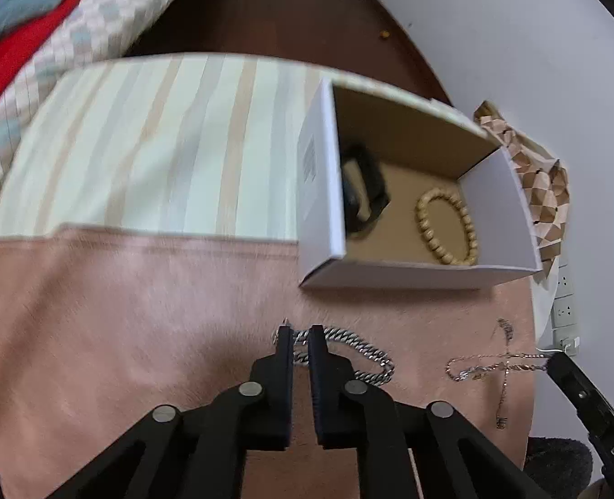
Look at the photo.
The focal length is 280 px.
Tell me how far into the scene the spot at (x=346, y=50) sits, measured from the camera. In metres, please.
1.049
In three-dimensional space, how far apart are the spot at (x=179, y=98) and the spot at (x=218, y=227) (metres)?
0.137
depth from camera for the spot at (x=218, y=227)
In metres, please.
0.180
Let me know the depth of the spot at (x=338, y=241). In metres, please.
0.120
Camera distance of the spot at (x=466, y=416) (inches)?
7.3
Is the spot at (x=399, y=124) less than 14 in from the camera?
Yes.
